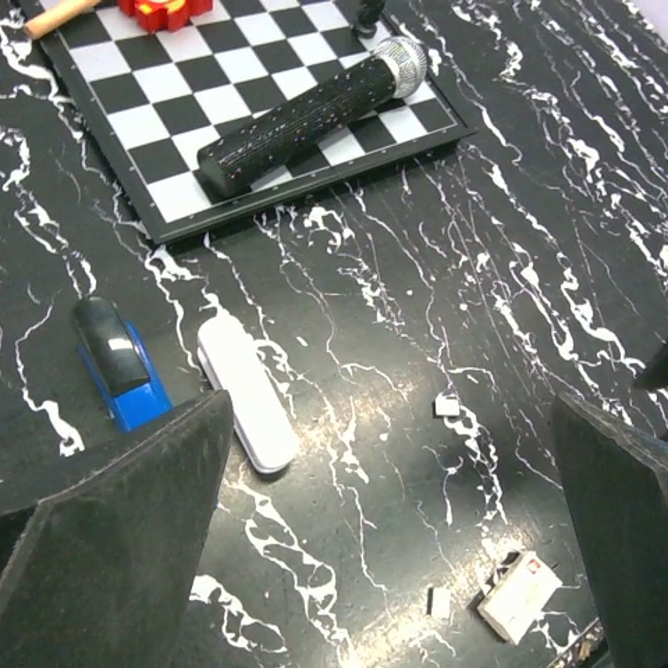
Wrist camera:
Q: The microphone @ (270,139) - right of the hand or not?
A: nope
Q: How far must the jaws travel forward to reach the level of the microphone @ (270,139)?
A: 30.2 centimeters
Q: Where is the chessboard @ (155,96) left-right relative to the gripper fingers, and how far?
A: left by 19.7 centimeters
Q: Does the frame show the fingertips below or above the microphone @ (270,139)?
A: below
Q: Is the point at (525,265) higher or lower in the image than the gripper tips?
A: higher
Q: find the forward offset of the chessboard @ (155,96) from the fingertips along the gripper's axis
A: 35.2 centimeters
